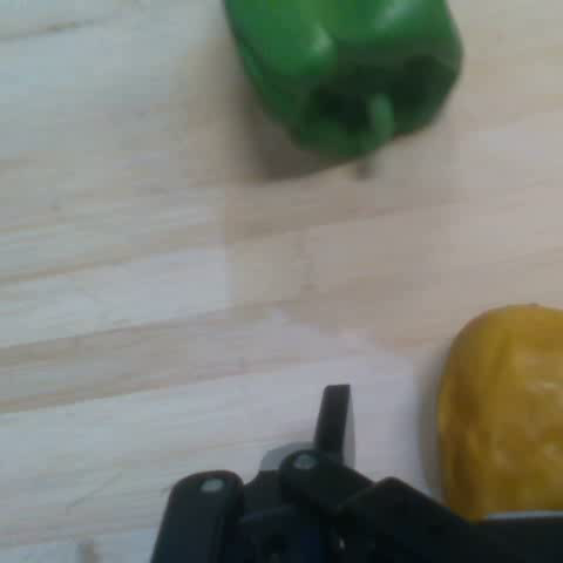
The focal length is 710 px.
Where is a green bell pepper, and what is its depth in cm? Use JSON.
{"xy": [343, 65], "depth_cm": 20.5}
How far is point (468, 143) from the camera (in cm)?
25.3
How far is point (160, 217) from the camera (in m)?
0.262
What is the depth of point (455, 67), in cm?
22.9
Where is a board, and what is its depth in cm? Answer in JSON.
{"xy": [141, 293], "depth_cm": 25.9}
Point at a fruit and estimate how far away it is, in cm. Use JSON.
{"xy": [540, 398], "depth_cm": 19.7}
